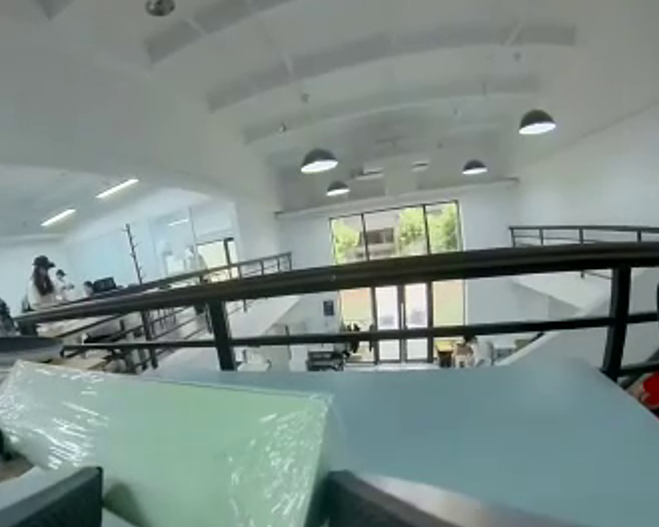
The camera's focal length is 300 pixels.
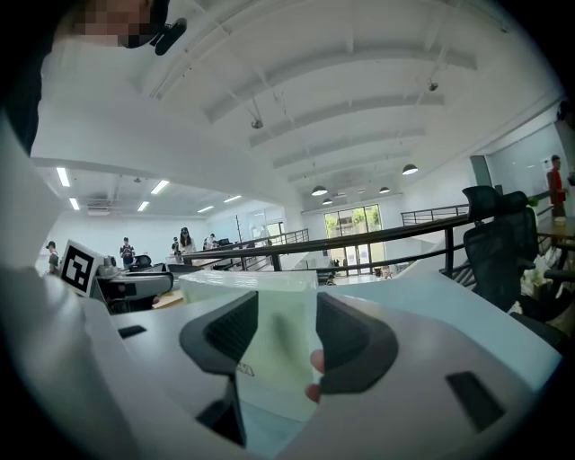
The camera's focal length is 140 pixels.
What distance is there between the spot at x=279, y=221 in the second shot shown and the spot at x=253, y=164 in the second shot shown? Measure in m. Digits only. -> 2.57
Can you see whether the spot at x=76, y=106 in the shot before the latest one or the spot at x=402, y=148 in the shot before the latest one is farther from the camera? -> spot at x=402, y=148 in the shot before the latest one
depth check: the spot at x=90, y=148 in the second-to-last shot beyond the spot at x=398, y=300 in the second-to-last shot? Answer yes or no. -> No
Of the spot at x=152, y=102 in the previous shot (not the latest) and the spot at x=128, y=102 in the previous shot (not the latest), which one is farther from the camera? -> spot at x=152, y=102 in the previous shot (not the latest)
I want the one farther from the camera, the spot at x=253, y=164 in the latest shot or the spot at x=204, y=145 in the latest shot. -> spot at x=253, y=164 in the latest shot
